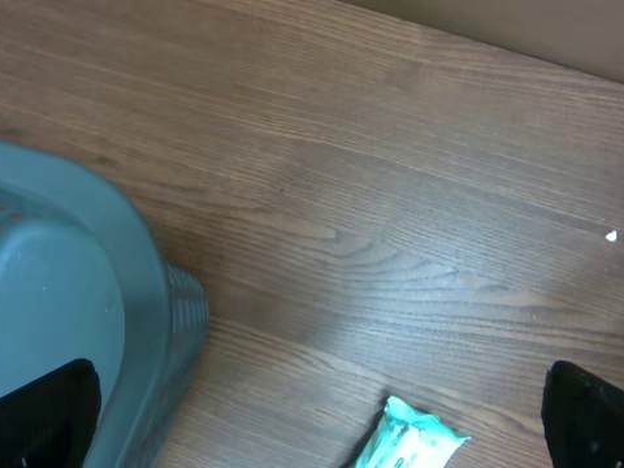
What move in the plane perpendicular to the gripper's axis makes the tool tip face the teal packet head-on?
=> Right by 9.0 cm / down by 26.9 cm
Estimate the distance from the camera to the teal packet.
=> ~38.6 cm
